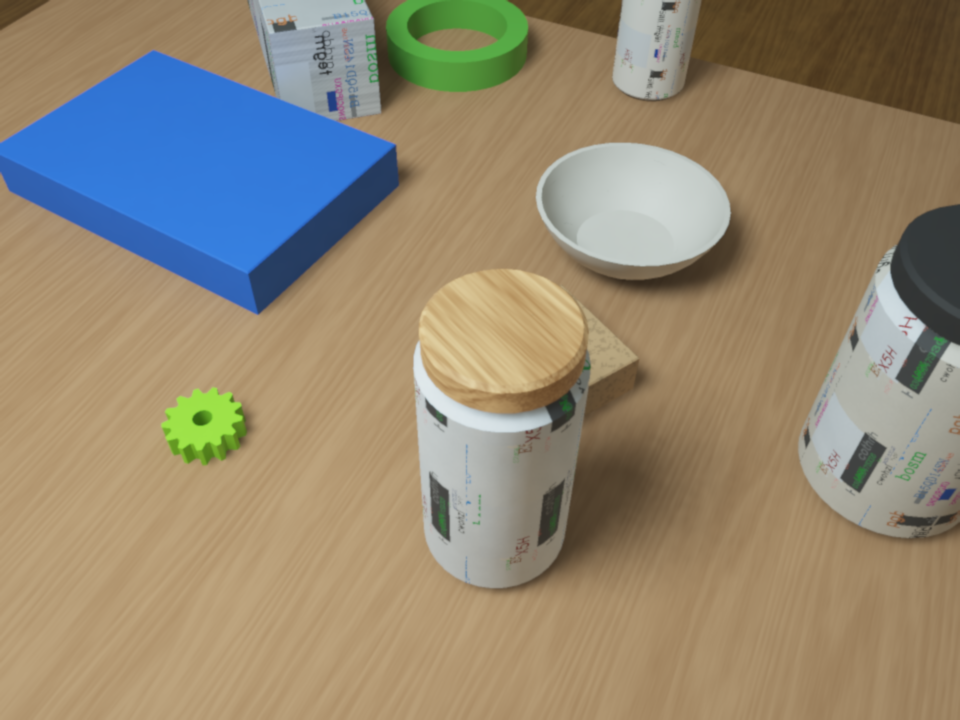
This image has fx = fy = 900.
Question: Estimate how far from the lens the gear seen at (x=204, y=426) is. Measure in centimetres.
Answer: The gear seen at (x=204, y=426) appears at a camera distance of 44.5 centimetres.

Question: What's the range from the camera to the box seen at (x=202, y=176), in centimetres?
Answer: Seen from the camera, the box seen at (x=202, y=176) lies at a depth of 54.2 centimetres.

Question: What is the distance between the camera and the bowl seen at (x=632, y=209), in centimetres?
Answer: From the viewpoint of this photo, the bowl seen at (x=632, y=209) is 57.2 centimetres away.

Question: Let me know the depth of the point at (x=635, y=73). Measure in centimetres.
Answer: Along the camera's viewing axis, the point at (x=635, y=73) is 64.4 centimetres out.

